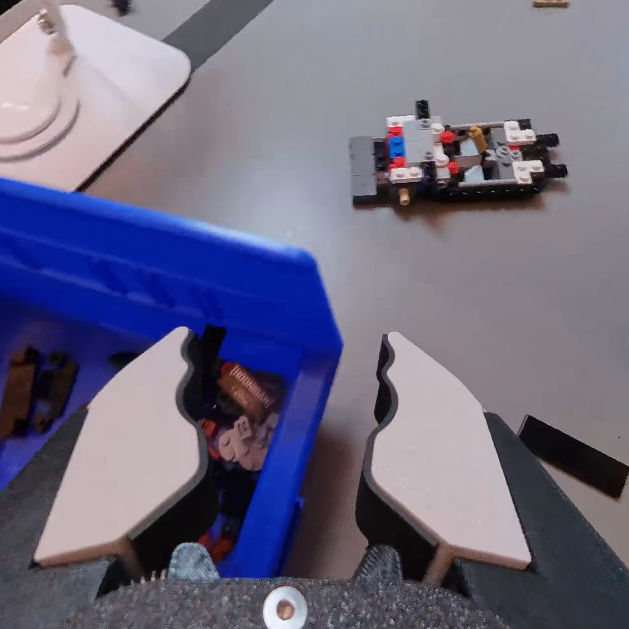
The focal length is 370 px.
How far off is the flat grey table at x=469, y=301 from whoever took this picture? Tell me briefly. Answer: That's 21.6 centimetres.
Taking depth into account, what's the distance between the partly built brick chassis at x=455, y=157 and the surface at x=218, y=480? Tell me briefly. Answer: approx 23.5 centimetres
Pick the farther one: the partly built brick chassis at x=455, y=157 or the surface at x=329, y=31. Tell me briefly. Answer: Probably the surface at x=329, y=31.
Please tell me whether the surface at x=218, y=480 or the surface at x=470, y=243 is farther from the camera. Tell me briefly. Answer: The surface at x=470, y=243 is the farther one.
Tell me the distance between the camera and the surface at x=344, y=532. Tell me briefly. Answer: 16.4 centimetres or so.
Which of the surface at x=23, y=198 or the surface at x=350, y=319 is the shorter distance from the camera? Tell me briefly. Answer: Going with the surface at x=23, y=198.
I'd like the distance from the camera to the surface at x=411, y=166. Tell me briefly. Answer: I'd say 23.1 centimetres.
